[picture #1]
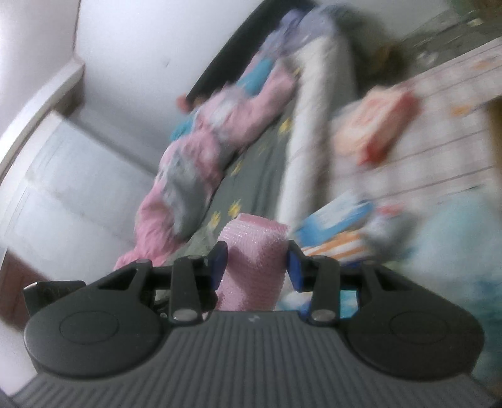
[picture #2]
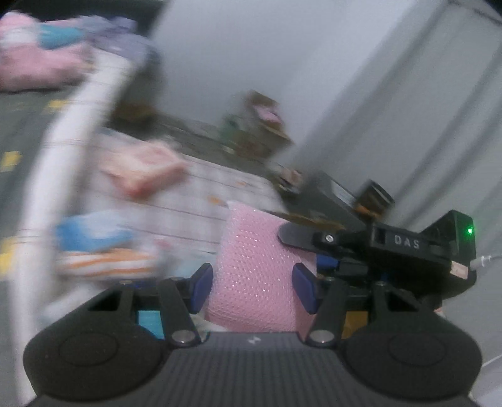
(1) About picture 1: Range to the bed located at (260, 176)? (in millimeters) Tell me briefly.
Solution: Somewhere near 789 mm.
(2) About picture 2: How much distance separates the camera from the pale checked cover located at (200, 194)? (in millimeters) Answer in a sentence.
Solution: Its depth is about 572 mm.
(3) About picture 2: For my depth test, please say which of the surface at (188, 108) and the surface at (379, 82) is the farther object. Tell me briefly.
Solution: Looks like the surface at (188, 108).
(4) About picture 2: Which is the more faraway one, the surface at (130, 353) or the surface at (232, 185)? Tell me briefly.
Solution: Farther: the surface at (232, 185)
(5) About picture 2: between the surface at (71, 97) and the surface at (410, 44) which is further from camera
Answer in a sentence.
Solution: That would be the surface at (410, 44).
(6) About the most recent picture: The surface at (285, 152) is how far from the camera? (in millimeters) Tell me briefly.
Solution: Maybe 1844 mm.
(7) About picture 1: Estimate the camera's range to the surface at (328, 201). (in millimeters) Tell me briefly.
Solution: Around 487 mm.
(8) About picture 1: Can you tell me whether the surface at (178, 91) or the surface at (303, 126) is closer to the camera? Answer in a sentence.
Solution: The surface at (303, 126) is nearer the lens.
